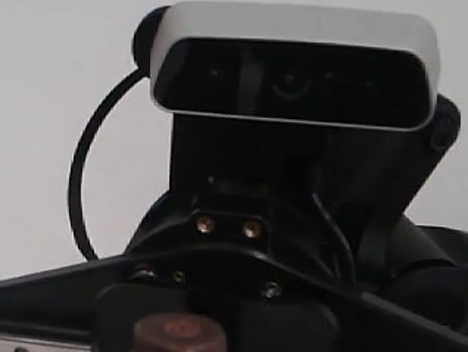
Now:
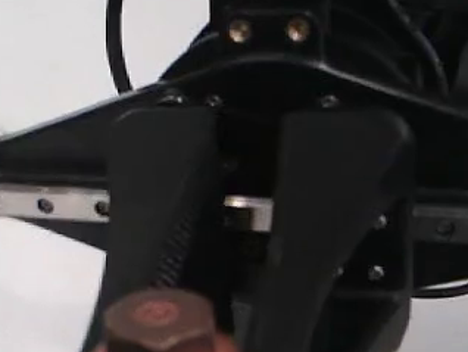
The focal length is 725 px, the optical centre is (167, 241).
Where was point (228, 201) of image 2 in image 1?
out of view
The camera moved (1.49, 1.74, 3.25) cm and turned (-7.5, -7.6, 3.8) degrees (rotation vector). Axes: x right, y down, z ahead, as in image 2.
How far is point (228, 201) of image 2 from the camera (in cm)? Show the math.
Same point in image 1: out of view, so can't triangulate
Estimated depth ≈ 14.3 cm
